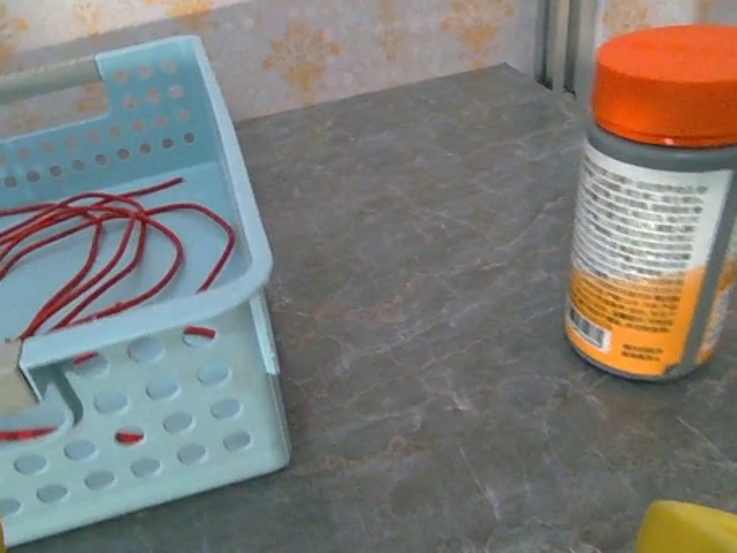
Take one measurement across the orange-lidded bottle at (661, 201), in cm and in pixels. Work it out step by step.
Actual size ≈ 11.3 cm
Opposite edges: (617, 372), (707, 25)
Size in pixels = √((707 − 617)² + (372 − 25)²) = 358 px
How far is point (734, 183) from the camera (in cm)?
17.3
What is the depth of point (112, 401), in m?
0.17
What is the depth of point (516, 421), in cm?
21.8
